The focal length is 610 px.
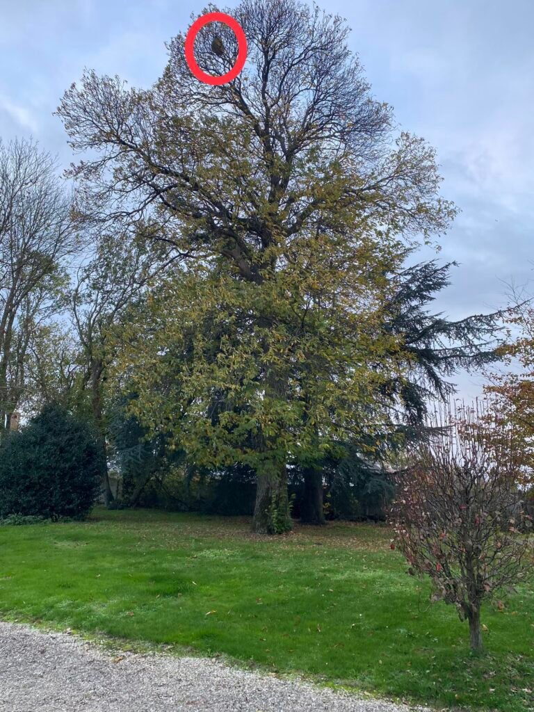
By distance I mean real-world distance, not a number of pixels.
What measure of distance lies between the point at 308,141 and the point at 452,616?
471 inches

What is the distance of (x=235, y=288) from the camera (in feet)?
41.1

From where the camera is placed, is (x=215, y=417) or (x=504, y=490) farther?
(x=215, y=417)

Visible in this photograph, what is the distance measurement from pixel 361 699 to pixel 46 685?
2.54 meters

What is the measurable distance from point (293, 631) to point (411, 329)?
13647 millimetres

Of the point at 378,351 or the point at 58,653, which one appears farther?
the point at 378,351

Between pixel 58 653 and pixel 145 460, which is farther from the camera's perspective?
pixel 145 460

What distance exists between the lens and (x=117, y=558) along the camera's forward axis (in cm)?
1029

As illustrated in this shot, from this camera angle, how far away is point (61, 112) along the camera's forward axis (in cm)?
1414

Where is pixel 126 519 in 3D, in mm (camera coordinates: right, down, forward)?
(-4223, 4915, 18250)

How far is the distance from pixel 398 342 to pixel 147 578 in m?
7.68

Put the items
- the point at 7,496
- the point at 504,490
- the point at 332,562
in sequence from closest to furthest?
1. the point at 504,490
2. the point at 332,562
3. the point at 7,496

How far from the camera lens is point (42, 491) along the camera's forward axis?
16.4 m

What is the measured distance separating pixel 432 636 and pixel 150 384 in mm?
8248

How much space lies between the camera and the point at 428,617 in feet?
21.3

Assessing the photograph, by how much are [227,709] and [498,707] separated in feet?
6.50

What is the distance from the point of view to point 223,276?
508 inches

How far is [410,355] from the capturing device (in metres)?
13.7

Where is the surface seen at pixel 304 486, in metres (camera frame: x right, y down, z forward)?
(1.14, 4.01, 18.61)

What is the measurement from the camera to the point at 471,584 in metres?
5.02

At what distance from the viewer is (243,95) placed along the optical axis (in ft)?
50.0

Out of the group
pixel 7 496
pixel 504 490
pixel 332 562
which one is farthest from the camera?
pixel 7 496

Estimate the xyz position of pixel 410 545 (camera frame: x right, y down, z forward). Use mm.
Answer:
(1231, 1625, 5191)
